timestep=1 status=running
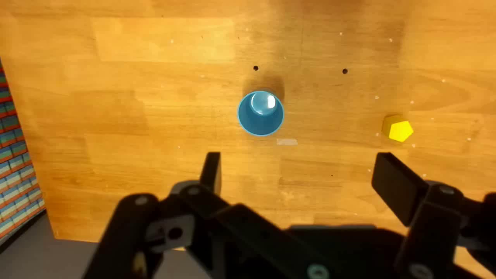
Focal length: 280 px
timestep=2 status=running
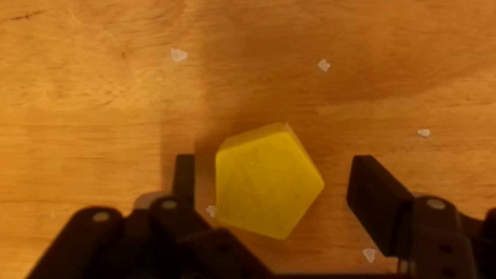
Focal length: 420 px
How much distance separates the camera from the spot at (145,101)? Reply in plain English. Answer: Depth: 19.1 centimetres.
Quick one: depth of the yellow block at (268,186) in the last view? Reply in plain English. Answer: Approximately 16.9 centimetres.
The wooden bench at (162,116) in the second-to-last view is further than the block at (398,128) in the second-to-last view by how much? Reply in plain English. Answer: 8.7 centimetres more distance.
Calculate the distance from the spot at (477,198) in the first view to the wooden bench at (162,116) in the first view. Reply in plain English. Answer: Estimated: 67.4 centimetres.
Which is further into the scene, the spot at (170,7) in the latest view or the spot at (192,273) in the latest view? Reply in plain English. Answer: It's the spot at (170,7) in the latest view.
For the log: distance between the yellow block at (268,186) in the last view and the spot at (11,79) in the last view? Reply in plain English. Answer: 13.3 centimetres or so.
